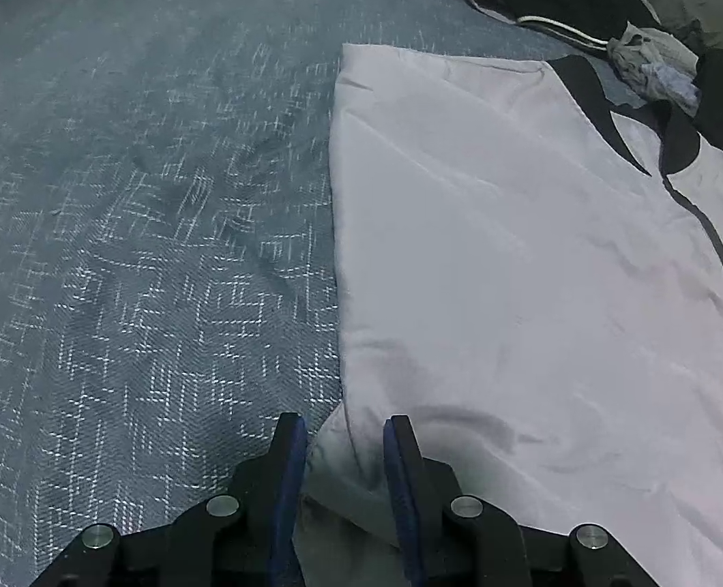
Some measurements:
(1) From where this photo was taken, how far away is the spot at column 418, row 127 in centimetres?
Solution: 20.2
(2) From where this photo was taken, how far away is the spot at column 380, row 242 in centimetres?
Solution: 16.6
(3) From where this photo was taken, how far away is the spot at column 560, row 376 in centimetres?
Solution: 13.9
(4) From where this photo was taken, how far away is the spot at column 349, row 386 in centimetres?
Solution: 13.5
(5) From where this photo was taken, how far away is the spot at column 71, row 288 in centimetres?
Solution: 14.1
